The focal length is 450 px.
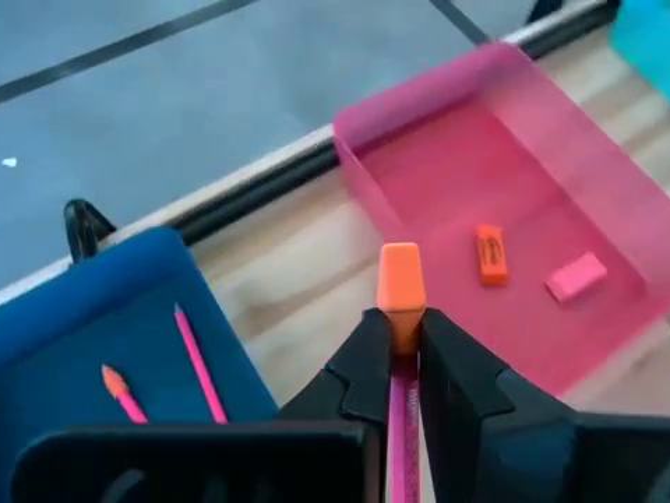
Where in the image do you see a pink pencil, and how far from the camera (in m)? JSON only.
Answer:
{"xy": [401, 359], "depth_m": 0.093}

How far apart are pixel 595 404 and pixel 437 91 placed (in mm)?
289

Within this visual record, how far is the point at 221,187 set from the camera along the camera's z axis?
1.255 feet

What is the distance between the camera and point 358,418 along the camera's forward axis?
60 millimetres

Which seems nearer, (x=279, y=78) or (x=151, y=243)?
(x=151, y=243)

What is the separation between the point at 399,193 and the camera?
398mm

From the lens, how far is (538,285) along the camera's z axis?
361 millimetres

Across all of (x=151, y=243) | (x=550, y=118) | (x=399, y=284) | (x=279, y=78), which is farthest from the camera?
(x=279, y=78)

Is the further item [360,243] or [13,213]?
[13,213]

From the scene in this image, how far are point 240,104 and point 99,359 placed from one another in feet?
4.518

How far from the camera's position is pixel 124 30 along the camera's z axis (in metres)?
1.729

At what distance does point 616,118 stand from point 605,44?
0.103 m

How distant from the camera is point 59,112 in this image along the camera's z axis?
1569mm

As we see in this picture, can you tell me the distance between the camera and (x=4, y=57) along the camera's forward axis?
5.487 feet

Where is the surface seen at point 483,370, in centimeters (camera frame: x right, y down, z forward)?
(2.5, 2.0, 7.3)

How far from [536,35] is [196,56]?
1482 millimetres

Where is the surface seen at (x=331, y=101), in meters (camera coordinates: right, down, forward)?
(-0.010, -0.522, 1.582)

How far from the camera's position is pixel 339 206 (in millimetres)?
394
